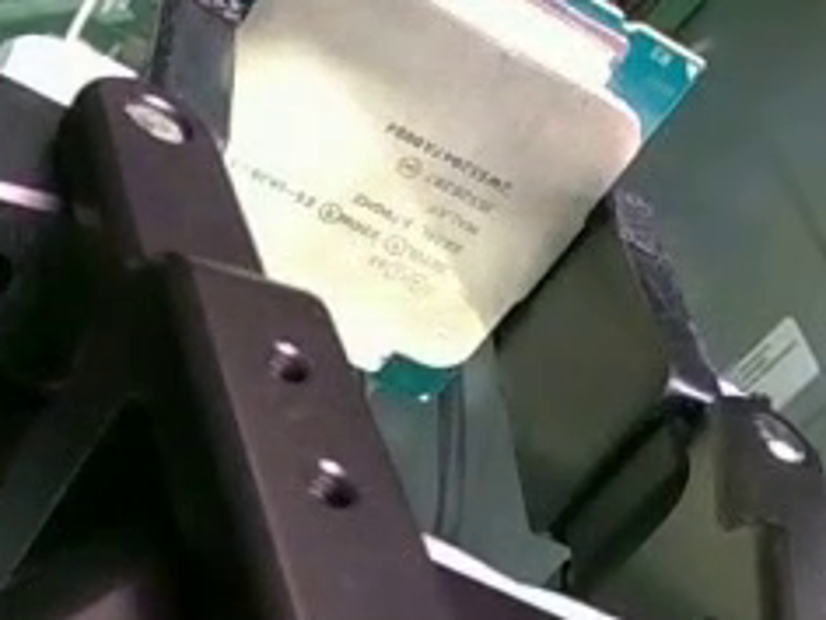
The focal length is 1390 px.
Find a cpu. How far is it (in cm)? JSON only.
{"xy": [432, 159], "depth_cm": 14.6}
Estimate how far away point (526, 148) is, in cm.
14.4
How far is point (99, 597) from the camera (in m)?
0.076
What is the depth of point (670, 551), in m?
0.117
